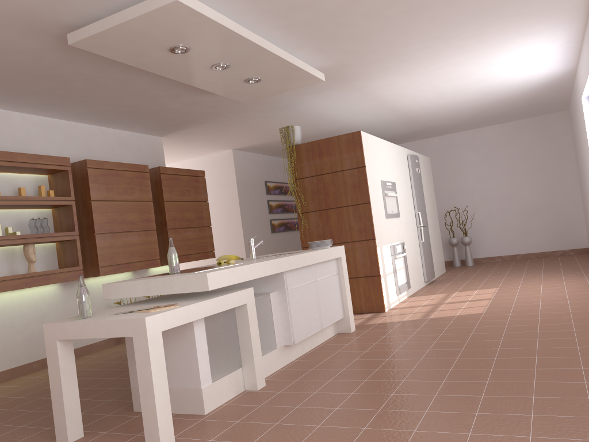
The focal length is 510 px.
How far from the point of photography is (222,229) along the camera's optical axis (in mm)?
8501

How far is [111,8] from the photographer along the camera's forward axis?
10.4 ft

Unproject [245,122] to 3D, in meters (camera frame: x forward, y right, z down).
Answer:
(6.66, -0.63, -1.28)

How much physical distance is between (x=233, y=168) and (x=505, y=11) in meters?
5.13

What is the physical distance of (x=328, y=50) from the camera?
14.5ft

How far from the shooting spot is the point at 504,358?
3.22 metres

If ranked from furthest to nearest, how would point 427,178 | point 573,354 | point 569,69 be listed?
1. point 427,178
2. point 569,69
3. point 573,354

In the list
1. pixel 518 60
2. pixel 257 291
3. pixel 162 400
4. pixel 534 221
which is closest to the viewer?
pixel 162 400

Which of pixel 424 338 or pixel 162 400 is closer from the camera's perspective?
pixel 162 400

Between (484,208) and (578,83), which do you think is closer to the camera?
(578,83)

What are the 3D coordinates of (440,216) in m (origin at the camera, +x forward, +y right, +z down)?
(9.84, 2.83, -0.08)

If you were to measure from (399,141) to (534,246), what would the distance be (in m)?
3.10

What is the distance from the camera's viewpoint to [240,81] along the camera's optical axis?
14.8 ft

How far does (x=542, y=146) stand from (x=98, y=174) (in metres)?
7.48

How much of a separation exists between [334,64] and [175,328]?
9.78ft

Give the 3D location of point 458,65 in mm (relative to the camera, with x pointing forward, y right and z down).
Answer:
(5354, 1718, -1633)

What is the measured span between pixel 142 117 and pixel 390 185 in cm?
306

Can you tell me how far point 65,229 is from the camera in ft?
16.5

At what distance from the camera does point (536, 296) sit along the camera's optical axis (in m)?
5.30

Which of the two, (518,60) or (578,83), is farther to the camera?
(578,83)

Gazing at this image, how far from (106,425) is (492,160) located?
8326 mm

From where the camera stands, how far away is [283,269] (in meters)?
3.68

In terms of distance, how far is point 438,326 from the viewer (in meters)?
4.47
